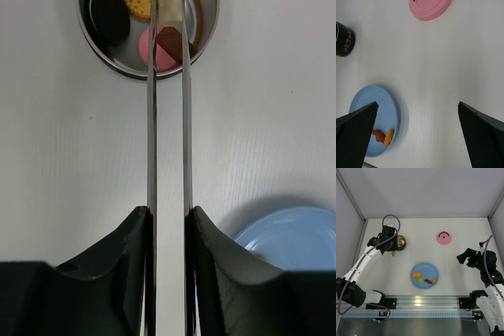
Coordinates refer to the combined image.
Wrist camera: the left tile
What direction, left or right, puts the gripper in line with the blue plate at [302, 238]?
right
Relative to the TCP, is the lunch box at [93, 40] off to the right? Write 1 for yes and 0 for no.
0
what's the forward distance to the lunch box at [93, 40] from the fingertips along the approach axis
17.4 cm
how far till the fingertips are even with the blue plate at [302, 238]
9.1 cm
